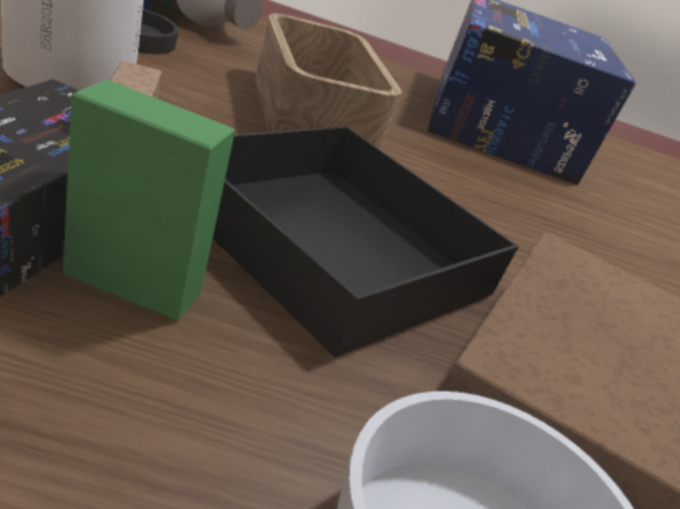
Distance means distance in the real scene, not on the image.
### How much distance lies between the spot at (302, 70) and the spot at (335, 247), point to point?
5.1 inches

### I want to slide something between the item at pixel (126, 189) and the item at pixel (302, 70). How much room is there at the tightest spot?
6.8 inches

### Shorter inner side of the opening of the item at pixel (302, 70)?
2.5 inches

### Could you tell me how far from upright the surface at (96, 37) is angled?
0°

